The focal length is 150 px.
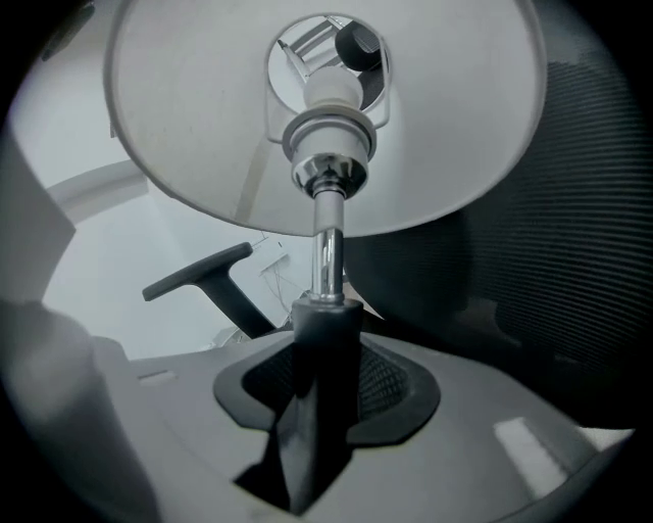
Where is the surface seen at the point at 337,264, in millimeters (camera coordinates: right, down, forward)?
(4, 3, 79)

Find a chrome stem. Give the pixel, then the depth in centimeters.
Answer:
(328, 256), 7.8 centimeters

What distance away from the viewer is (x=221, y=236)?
2.888 feet

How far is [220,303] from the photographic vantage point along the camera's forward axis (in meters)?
0.248

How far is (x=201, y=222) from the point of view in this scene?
787 millimetres

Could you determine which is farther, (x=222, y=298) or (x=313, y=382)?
(x=222, y=298)

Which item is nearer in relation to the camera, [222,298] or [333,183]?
[333,183]

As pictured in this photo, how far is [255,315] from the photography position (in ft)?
0.900

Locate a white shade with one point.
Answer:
[429,123]

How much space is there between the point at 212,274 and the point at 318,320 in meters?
0.255

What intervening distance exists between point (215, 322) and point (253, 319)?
764 millimetres

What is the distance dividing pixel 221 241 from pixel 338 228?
1.064 m

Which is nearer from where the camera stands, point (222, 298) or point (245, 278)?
point (222, 298)

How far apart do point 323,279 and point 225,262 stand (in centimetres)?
23.2

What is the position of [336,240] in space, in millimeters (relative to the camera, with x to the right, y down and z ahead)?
(3, -9, 79)

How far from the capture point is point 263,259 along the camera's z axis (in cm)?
108.1

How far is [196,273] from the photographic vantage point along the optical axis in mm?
218

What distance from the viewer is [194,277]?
0.217 metres

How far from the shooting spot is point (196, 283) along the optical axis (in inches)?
8.85
